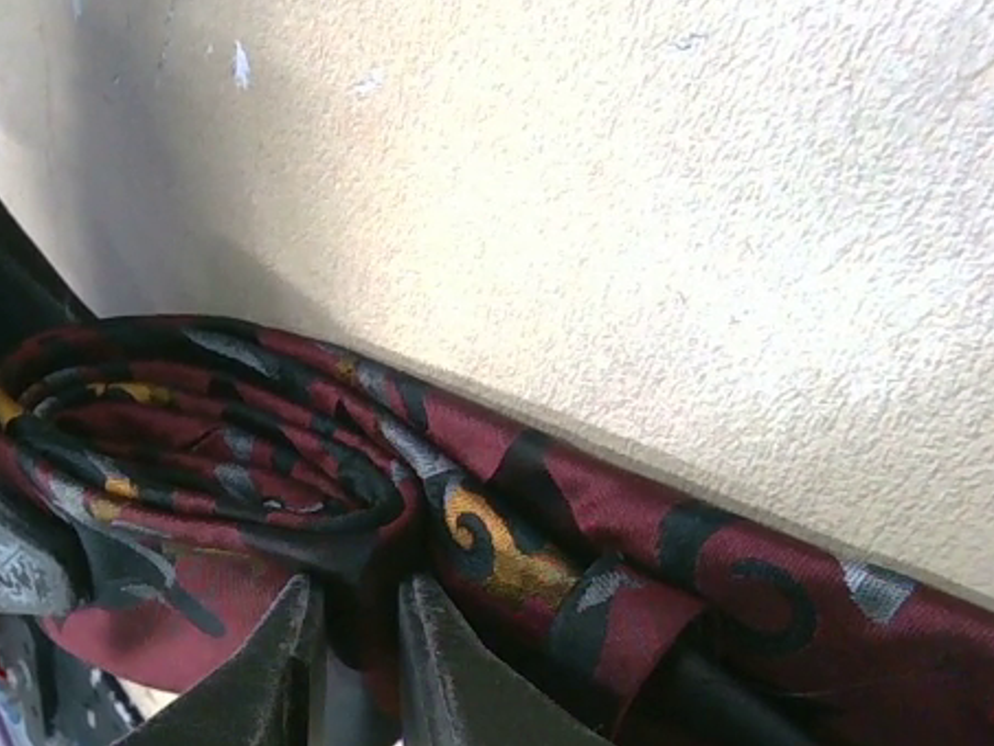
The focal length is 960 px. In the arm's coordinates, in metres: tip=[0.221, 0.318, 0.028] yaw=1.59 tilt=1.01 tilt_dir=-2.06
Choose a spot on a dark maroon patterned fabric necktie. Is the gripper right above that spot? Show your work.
Dark maroon patterned fabric necktie: pixel (242, 457)
Spot straight below the gripper: (452, 556)
Offset right in the image ≈ -0.032 m
Offset up in the image ≈ 0.013 m
Image right, in the arm's axes = (cos(yaw), sin(yaw)) = (cos(1.59), sin(1.59)) = (-0.019, 1.000)
Image up, in the arm's axes = (-sin(yaw), cos(yaw)) = (-1.000, -0.019)
Move = offset right · image right + offset up · image up = -0.032 · (-0.019, 1.000) + 0.013 · (-1.000, -0.019) = (-0.012, -0.032) m
New position = tip + move = (0.221, 0.318) + (-0.012, -0.032) = (0.209, 0.286) m
Distance to move = √((-0.012)² + (-0.032)²) = 0.034 m
Lined up (within 0.02 m)? 0.034 ≥ 0.02, so no
